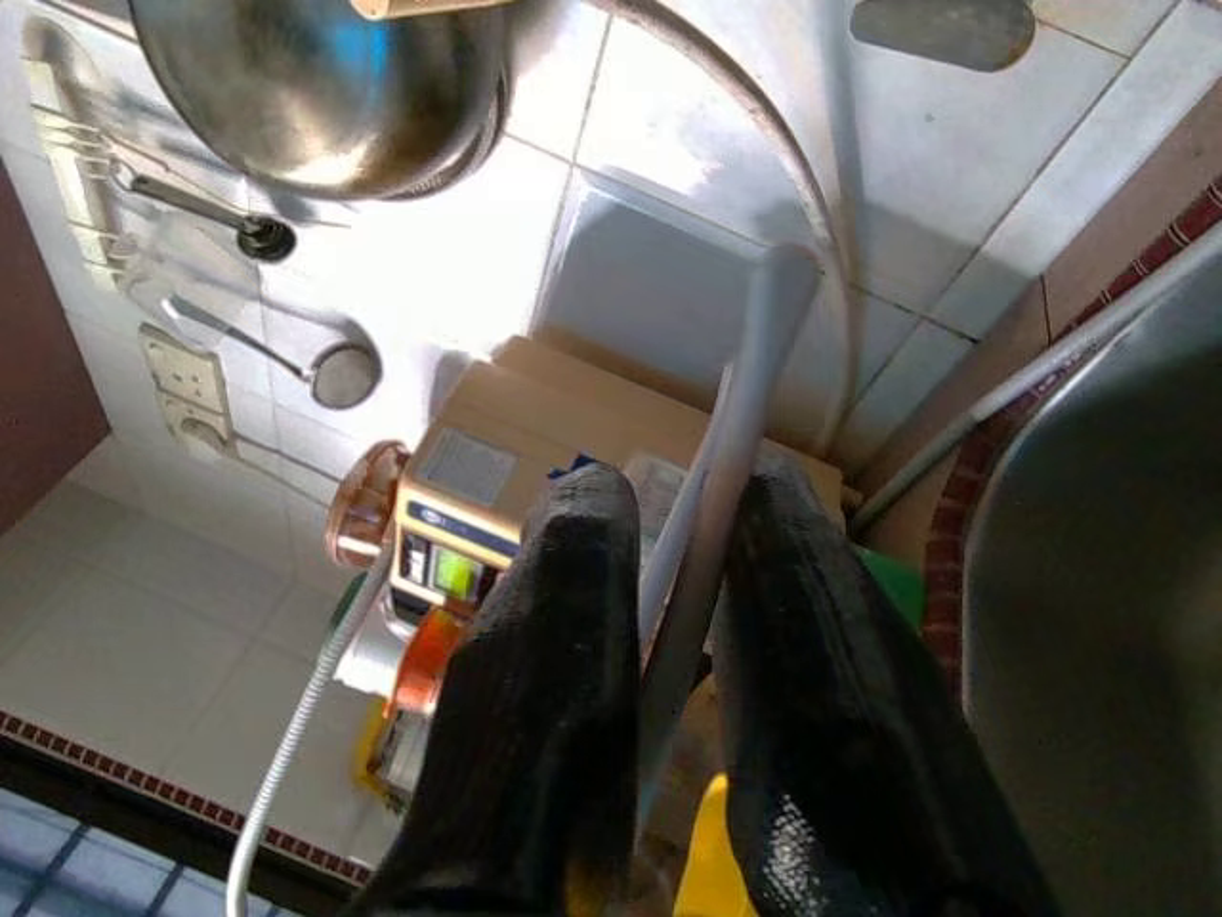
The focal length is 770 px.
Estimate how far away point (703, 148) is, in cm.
43.3
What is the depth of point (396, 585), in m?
0.55
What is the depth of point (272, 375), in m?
0.74
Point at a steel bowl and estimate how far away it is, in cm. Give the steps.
Position in the image: (319, 100)
Endpoints: (170, 99), (495, 99)
Size in pixels = 495 - 170 = 325 px
Physical size ≈ 16.2 cm
Depth = focal length × physical size / size in pixels = 770 × 16.2 / 325 = 38.4 cm
